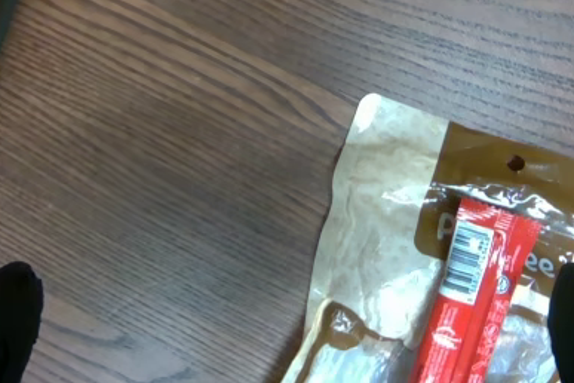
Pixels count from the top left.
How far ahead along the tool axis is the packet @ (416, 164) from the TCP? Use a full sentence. The remaining forward travel before the fingers are even with the packet @ (416, 164) is 13.0 centimeters.
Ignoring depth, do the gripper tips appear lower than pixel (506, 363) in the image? No.
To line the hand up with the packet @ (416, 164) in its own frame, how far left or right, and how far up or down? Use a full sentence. Aligning the claw with the packet @ (416, 164) in the tool frame takes 6.2 centimeters right and 4.9 centimeters down.
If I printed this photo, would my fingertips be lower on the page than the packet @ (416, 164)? Yes.
